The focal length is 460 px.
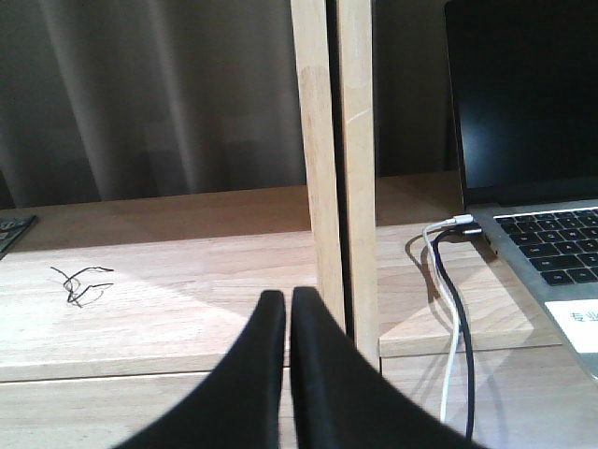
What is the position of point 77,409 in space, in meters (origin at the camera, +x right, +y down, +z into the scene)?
(-0.168, 0.163, 0.374)

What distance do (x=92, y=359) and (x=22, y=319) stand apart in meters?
0.101

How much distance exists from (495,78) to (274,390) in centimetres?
48.9

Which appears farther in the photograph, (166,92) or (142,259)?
(166,92)

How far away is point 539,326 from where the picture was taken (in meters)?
0.337

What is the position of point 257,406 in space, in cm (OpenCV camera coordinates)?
(-0.4, 3.0, 6.9)

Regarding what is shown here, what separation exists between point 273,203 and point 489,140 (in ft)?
0.829

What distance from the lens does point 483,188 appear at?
484 mm

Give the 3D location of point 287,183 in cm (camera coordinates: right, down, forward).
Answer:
(-0.1, -3.2, 69.4)

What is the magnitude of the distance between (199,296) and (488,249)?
0.880 ft

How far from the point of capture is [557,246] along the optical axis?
40.2 cm

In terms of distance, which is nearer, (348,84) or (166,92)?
(348,84)

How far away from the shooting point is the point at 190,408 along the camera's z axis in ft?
0.225

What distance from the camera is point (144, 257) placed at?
1.586 ft

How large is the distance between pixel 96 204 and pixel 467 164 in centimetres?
47.1

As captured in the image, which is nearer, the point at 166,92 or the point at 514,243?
the point at 514,243

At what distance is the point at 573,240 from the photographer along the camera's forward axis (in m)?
0.408

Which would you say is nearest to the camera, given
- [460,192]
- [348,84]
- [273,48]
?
[348,84]

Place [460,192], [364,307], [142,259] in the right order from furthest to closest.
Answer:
[460,192], [142,259], [364,307]

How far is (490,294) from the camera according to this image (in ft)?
1.234

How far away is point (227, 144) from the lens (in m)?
0.676

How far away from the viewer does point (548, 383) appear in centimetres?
35.8

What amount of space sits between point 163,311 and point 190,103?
0.345m
